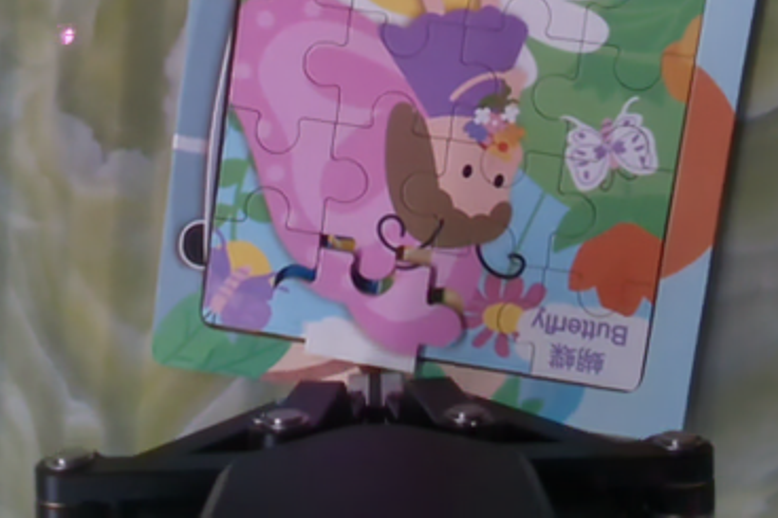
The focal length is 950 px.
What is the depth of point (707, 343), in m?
0.265
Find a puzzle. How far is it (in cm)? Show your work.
Location: (449, 96)
Opposite edges: (184, 94), (723, 160)
Span in the image = √((723 − 184)² + (160 − 94)²) = 543 px
Physical span ≈ 14.7 cm
Depth = focal length × physical span ÷ span in the image = 950 × 14.7 ÷ 543 = 25.7 cm
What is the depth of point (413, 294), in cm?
26.2
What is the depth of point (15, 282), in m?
0.273
